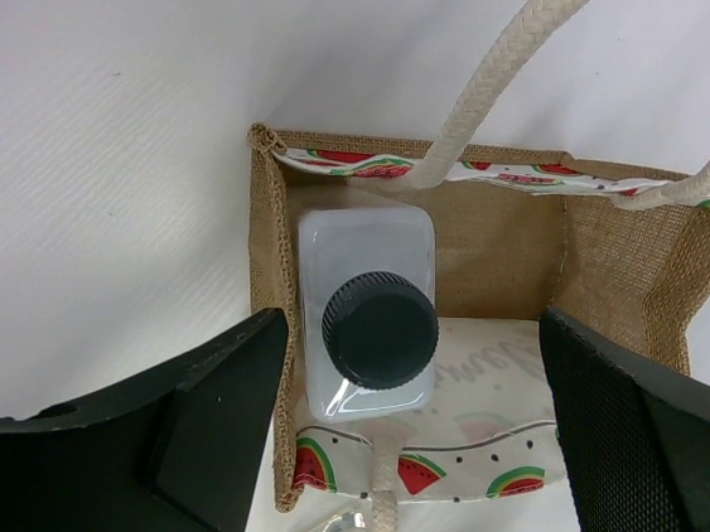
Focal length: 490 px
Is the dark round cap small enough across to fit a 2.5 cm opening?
No
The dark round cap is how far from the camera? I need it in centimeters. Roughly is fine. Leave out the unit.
15
